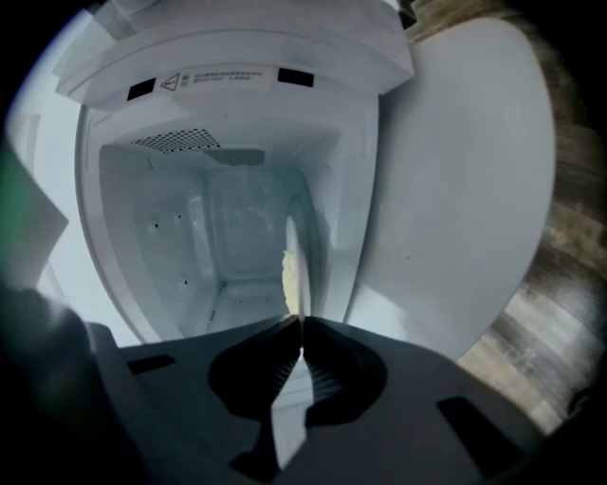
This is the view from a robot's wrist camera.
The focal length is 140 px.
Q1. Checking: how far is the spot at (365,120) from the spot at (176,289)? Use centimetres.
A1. Around 29.0 centimetres.

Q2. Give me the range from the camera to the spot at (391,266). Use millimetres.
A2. Approximately 117 millimetres.

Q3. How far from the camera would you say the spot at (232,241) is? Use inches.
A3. That's 11.1 inches.

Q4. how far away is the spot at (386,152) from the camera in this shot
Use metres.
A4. It's 0.103 metres away.

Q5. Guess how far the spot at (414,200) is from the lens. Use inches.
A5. About 3.6 inches from the camera.

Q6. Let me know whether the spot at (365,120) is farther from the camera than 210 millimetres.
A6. no

